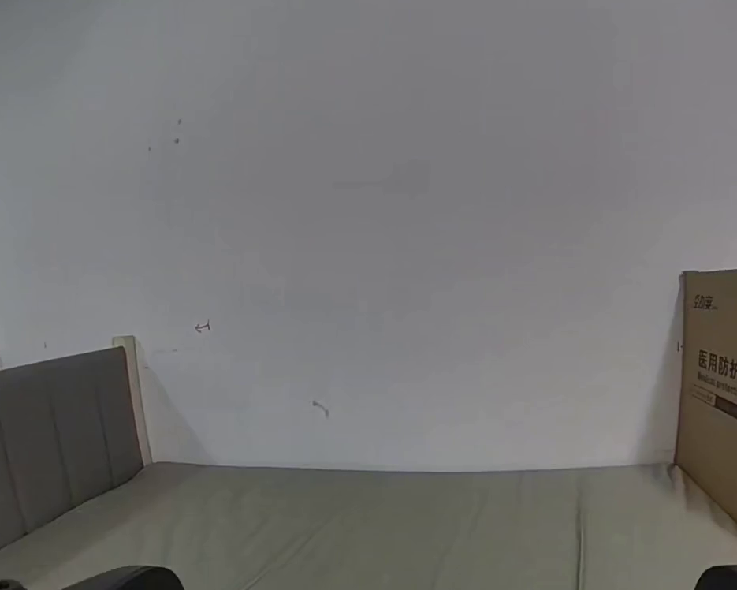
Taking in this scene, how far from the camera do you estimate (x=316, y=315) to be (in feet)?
3.73

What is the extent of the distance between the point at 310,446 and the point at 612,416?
797 mm

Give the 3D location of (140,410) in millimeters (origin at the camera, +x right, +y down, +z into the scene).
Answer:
(-710, 326, 1242)

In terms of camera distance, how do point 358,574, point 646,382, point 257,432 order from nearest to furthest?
1. point 358,574
2. point 646,382
3. point 257,432

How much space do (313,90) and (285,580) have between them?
44.34 inches

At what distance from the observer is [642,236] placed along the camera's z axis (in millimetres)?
955

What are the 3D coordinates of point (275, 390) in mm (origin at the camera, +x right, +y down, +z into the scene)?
(-252, 249, 1163)

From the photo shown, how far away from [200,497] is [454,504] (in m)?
0.60

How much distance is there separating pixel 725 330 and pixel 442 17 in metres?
1.03

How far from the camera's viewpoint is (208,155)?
120.7 centimetres

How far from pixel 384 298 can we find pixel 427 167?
339mm

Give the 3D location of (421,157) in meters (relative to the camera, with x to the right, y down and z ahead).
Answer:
(0.122, -0.342, 1.074)

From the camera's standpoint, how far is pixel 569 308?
998 mm

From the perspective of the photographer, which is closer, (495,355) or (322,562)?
(322,562)

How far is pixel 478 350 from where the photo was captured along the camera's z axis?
1047 mm

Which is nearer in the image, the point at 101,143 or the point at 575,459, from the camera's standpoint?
the point at 575,459

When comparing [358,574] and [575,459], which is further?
[575,459]

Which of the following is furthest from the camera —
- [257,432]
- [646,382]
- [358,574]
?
[257,432]

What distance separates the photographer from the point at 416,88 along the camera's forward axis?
3.527 feet

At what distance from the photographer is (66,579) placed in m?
0.57

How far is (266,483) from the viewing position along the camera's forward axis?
1037 mm

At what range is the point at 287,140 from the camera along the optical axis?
115.2cm

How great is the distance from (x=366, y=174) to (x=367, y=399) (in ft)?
1.85
